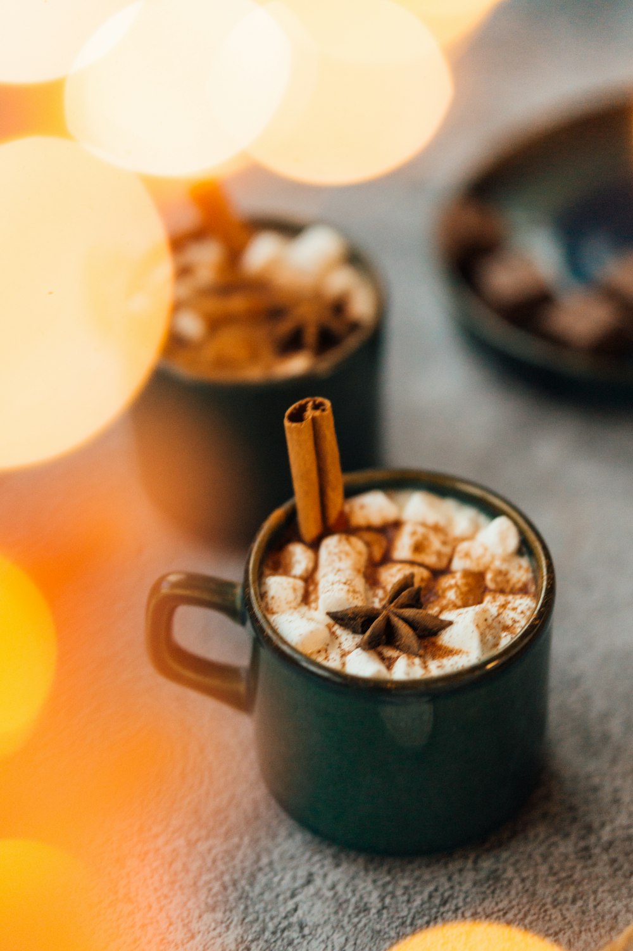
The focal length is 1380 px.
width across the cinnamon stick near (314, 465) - 1.3 centimeters
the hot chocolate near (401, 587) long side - 7.5 centimeters
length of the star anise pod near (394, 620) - 3.2 centimeters
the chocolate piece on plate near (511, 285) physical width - 2.6 centimeters
